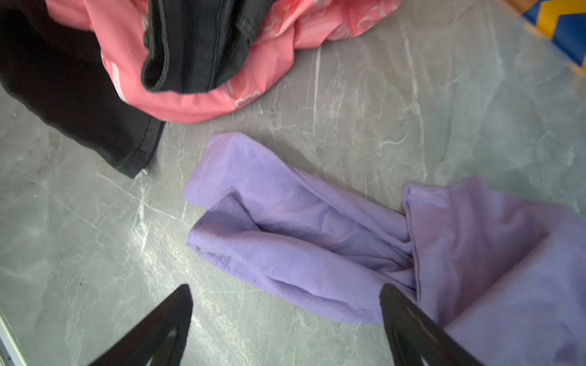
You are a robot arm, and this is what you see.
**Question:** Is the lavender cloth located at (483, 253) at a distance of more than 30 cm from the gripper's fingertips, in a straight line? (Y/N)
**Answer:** N

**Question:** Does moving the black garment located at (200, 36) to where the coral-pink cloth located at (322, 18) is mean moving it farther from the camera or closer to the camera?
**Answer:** farther

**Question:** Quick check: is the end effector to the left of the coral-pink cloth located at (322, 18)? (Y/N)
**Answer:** Y

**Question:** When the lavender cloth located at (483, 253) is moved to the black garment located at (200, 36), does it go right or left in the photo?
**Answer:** left

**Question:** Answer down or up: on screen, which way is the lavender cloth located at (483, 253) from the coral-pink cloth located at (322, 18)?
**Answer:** down

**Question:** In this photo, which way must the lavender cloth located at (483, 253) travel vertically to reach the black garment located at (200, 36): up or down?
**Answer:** up

